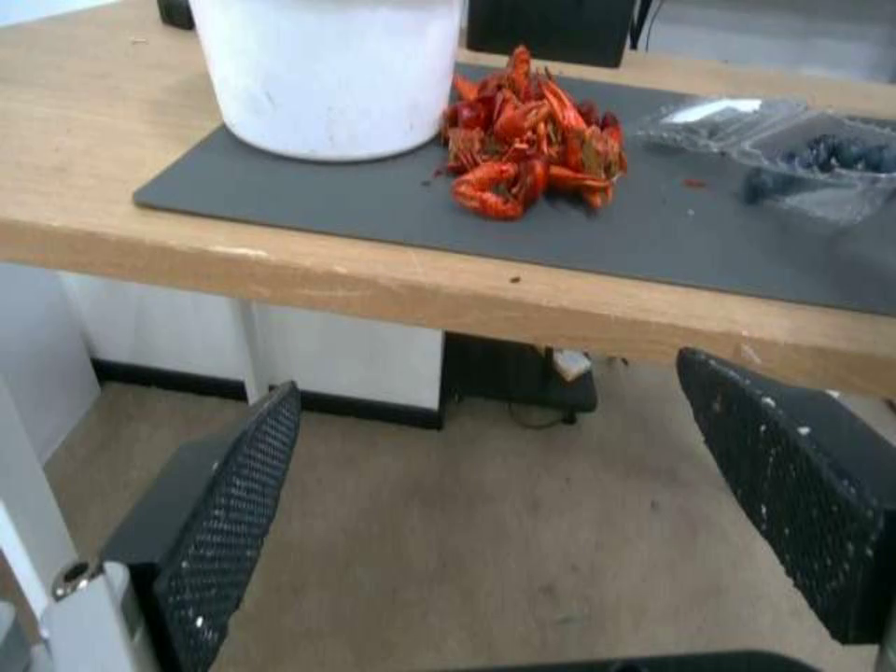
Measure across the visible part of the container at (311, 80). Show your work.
Actual size ≈ 17.4 cm
Opposite edges: (212, 80), (450, 80)
Size in pixels = 450 - 212 = 238 px
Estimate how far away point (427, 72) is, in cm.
32.4
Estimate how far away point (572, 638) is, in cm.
88.6
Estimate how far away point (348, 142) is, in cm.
32.0
